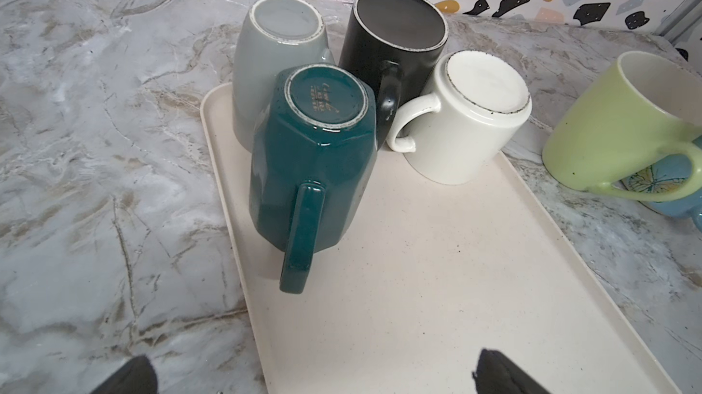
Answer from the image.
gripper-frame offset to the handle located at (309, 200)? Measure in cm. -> 0.5 cm left, then 0.2 cm up, then 9.2 cm forward.
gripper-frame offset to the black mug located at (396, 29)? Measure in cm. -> 5.9 cm right, then 7.7 cm up, then 20.5 cm forward.
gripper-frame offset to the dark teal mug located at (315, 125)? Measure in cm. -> 0.1 cm left, then 4.0 cm up, then 9.6 cm forward.
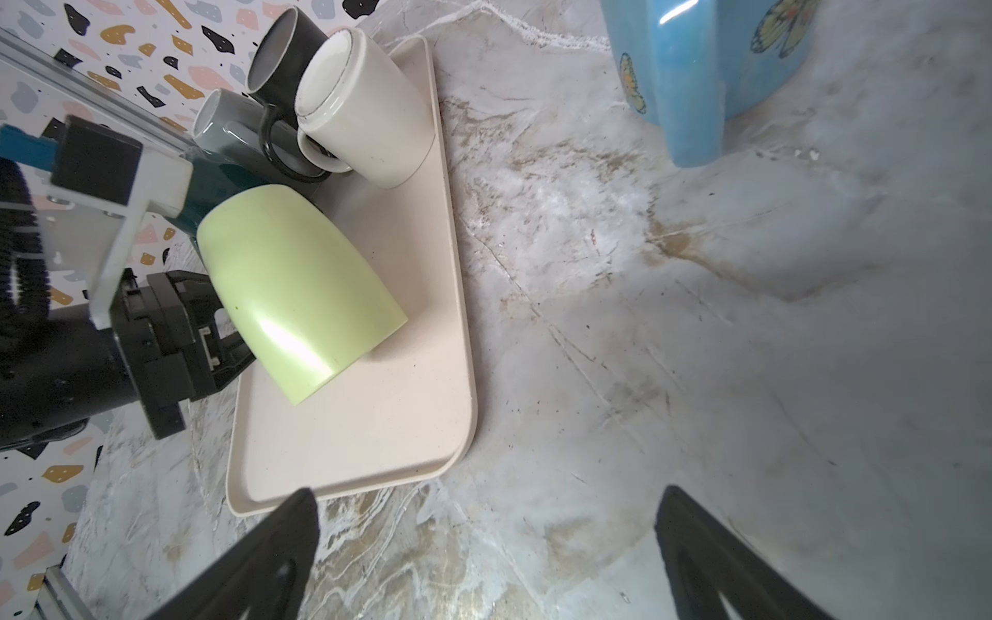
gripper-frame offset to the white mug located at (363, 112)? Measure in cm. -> 9.3 cm left, then 9.3 cm up, then 21.8 cm forward.
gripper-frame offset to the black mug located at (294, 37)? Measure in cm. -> 15.7 cm left, then 14.4 cm up, then 27.1 cm forward.
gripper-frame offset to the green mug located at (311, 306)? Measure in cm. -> 9.4 cm left, then 0.7 cm up, then 9.9 cm forward.
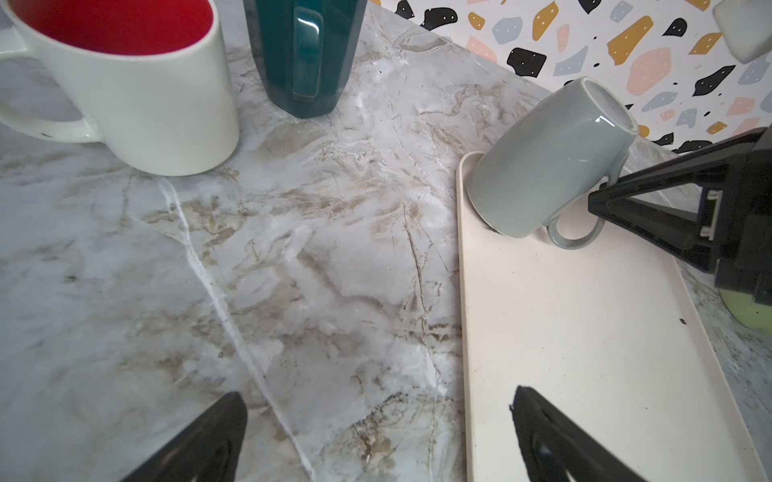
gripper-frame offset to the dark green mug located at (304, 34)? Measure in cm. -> 4.1 cm left, then 12.0 cm up, then 11.5 cm forward.
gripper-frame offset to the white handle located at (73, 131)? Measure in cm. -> 18.0 cm left, then 7.5 cm up, then 10.9 cm forward.
